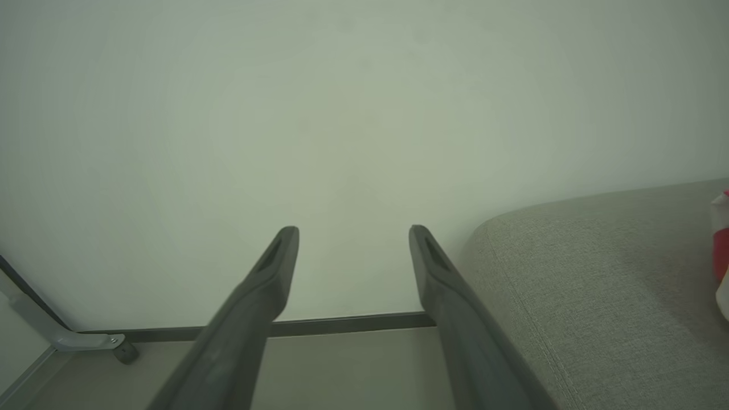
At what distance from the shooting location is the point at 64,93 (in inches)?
15.73

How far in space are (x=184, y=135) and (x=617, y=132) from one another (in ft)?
2.145

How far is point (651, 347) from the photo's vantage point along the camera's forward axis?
7.50 inches

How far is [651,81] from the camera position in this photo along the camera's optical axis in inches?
13.49

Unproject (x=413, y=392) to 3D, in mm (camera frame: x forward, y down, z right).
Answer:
(517, 312, 88)

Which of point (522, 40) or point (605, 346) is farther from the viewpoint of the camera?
point (522, 40)

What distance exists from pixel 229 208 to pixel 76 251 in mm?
407

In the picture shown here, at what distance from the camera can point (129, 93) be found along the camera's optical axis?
398 mm

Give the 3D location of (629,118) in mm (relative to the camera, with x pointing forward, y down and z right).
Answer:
(371, -154, 370)

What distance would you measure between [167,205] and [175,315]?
0.321m

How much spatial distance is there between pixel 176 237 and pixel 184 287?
0.457ft

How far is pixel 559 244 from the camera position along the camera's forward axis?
30.0cm

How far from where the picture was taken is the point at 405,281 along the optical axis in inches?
22.23

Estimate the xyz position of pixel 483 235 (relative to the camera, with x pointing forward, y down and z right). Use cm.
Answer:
(38.6, 1.1, 16.4)

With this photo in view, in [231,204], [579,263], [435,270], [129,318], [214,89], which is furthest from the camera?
[129,318]

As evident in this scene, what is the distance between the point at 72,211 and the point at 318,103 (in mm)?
550

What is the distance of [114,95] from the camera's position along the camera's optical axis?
40.0 centimetres

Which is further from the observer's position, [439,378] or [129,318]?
[129,318]

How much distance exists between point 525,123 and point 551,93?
0.153 ft

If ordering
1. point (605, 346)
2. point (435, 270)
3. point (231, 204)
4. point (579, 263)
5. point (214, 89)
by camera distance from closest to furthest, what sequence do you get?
point (435, 270), point (605, 346), point (579, 263), point (214, 89), point (231, 204)

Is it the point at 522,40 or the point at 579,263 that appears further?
the point at 522,40

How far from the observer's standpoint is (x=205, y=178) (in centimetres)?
46.6

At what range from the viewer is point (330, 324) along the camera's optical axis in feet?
2.107
